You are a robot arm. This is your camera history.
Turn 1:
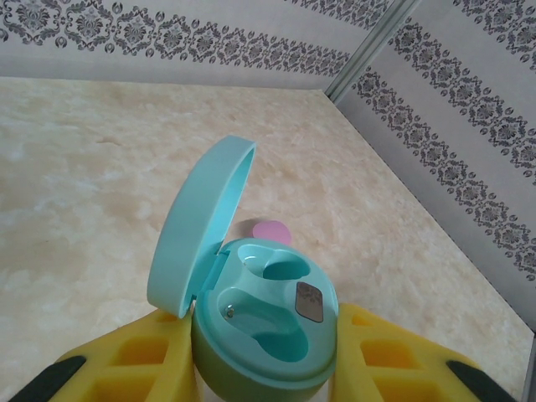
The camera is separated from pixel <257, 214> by 18 inches.
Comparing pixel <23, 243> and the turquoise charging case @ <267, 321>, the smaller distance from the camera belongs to the turquoise charging case @ <267, 321>.
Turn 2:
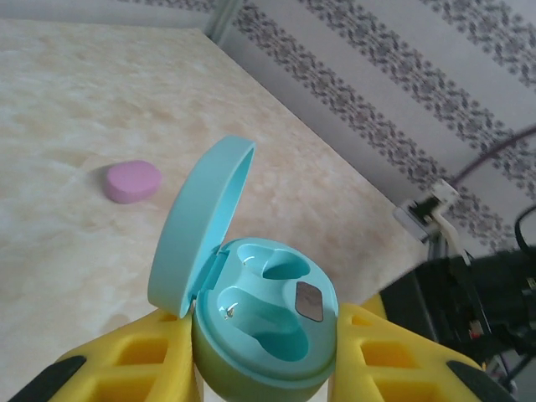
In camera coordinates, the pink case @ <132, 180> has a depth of 14 inches.
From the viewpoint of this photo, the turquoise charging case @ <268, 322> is 3 inches away.
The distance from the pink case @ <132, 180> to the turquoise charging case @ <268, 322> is 12 inches.
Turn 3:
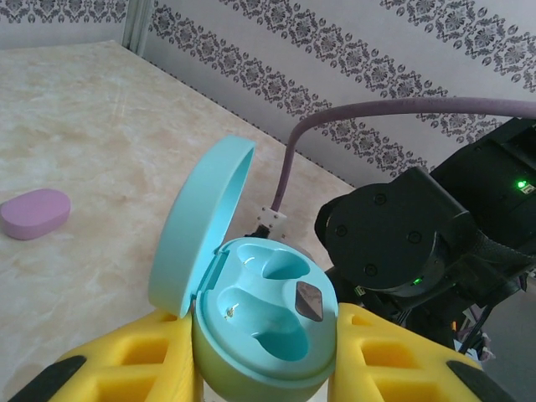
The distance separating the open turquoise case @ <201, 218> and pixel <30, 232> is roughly 12 inches.
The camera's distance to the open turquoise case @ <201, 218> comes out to 3 inches.
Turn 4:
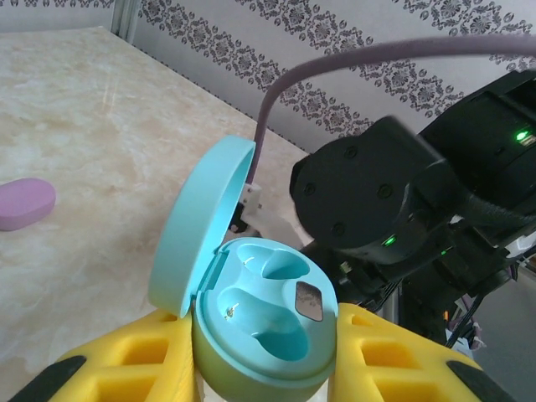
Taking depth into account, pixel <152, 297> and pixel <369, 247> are 4 inches apart.
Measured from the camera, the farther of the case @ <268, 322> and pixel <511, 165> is pixel <511, 165>.
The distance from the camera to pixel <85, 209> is 14 inches.
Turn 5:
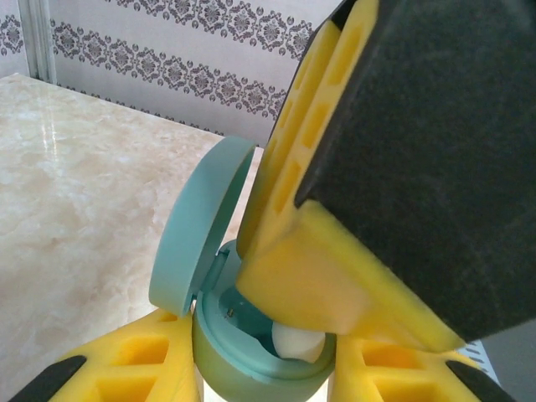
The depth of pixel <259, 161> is 25 inches.
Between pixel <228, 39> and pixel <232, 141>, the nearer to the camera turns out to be pixel <232, 141>.
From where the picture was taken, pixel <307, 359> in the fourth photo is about 3 inches away.
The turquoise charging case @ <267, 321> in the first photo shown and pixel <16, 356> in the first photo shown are 10 inches apart.
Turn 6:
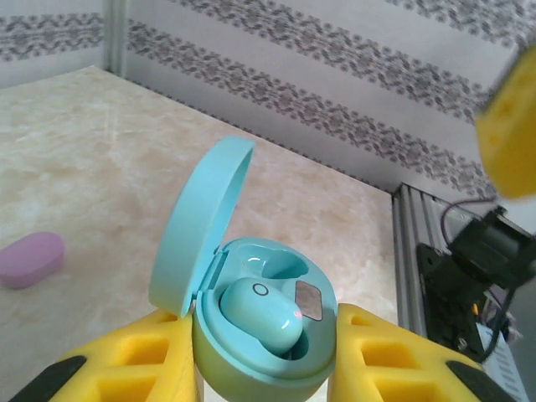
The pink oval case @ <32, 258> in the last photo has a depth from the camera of 12 inches.
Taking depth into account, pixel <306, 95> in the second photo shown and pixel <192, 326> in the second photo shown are 31 inches apart.
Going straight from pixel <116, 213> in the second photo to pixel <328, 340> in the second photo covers 12 inches.
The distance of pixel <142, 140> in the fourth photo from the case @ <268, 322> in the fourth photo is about 18 inches.
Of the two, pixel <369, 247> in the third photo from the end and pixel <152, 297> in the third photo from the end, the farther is pixel <369, 247> in the third photo from the end.
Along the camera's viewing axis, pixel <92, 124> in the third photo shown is 19 inches out.
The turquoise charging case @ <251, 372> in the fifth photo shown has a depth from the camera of 3 inches.
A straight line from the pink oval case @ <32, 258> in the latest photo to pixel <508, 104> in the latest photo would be 14 inches long.
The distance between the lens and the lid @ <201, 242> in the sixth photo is 3 inches.
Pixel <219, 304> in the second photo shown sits 3 inches from the camera.
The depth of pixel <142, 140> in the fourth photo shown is 19 inches.
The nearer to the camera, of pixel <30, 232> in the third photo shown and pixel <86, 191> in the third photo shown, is pixel <30, 232> in the third photo shown.
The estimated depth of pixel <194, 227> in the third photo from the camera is 3 inches.
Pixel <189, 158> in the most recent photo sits 22 inches from the camera.
